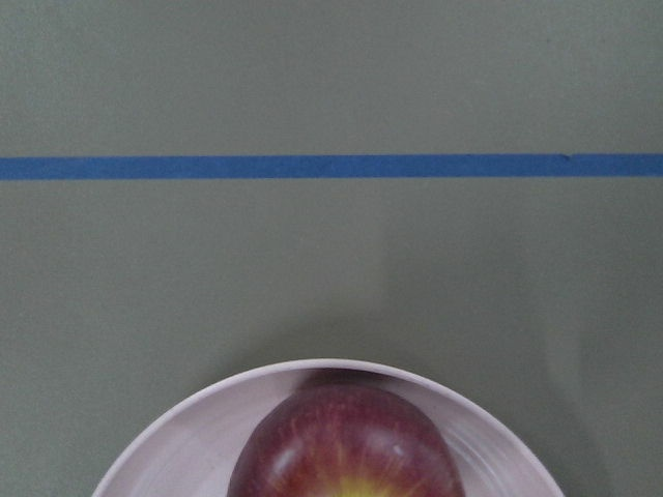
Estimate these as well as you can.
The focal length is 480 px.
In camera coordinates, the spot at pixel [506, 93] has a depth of 20.8 cm.
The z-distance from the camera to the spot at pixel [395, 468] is 13.6 cm.
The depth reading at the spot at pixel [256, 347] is 20.8 cm.
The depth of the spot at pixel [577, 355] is 20.5 cm.
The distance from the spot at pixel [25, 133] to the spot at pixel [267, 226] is 11.5 cm.
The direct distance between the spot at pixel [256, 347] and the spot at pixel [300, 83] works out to 11.6 cm.
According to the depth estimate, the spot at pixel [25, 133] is 21.2 cm from the camera.
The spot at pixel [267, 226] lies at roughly 20.9 cm from the camera.
